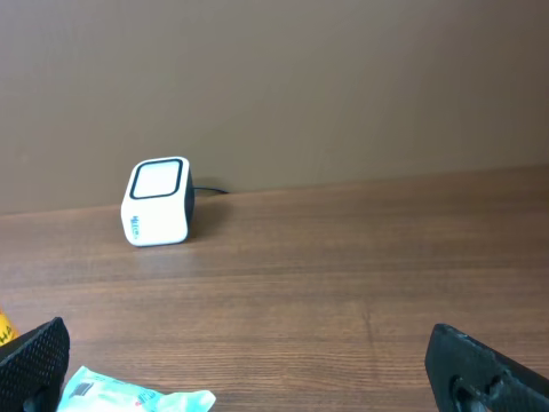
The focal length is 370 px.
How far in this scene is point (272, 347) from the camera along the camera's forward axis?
0.330 meters

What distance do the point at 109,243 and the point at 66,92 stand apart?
0.257m

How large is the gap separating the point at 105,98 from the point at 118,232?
0.708 feet

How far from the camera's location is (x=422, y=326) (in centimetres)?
33.7

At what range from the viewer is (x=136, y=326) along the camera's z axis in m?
0.367

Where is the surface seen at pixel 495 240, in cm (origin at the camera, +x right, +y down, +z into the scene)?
(25.4, 4.0, 44.3)

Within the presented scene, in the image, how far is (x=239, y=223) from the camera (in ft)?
1.775

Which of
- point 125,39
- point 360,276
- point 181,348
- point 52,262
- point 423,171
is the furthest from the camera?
point 423,171

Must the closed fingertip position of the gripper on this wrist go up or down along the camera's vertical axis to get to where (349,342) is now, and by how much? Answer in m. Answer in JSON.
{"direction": "down", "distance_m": 0.084}

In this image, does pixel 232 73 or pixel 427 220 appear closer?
pixel 427 220

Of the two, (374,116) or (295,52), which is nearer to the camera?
(295,52)

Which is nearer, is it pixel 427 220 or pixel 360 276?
pixel 360 276

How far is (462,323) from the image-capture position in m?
0.336

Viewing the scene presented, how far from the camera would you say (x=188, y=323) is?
366mm

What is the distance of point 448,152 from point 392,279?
1.000 ft

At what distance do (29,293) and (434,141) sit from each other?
61.3 cm

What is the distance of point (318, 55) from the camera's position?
0.543 metres

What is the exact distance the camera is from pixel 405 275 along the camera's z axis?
402 millimetres

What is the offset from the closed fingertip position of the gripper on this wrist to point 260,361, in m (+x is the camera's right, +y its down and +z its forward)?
(-0.005, 0.098, 0.222)

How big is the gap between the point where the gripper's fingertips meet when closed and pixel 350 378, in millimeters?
234

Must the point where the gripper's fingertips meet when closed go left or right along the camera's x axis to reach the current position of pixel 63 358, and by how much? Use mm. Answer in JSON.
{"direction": "left", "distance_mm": 46}

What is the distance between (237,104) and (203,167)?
0.403 ft

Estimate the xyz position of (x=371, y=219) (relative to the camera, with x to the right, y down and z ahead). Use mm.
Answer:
(131, 18, 517)

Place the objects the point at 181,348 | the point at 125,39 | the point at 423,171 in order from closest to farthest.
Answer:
the point at 181,348, the point at 125,39, the point at 423,171

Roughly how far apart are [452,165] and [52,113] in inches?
25.98

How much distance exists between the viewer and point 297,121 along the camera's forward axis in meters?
0.587

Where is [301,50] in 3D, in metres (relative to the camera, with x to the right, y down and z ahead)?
(0.038, -0.225, 0.540)
